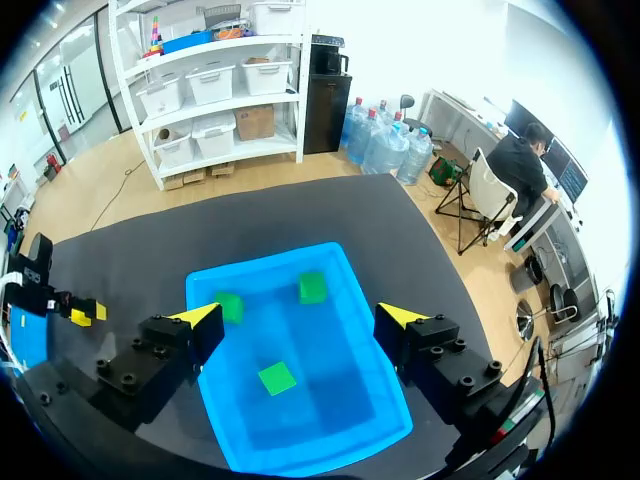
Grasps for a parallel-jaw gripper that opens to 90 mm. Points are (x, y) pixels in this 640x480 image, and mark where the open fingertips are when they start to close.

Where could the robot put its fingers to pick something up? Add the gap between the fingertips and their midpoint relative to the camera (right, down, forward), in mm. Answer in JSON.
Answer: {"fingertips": [[257, 387], [298, 367]], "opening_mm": 53, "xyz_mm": [-33, 163, 196]}

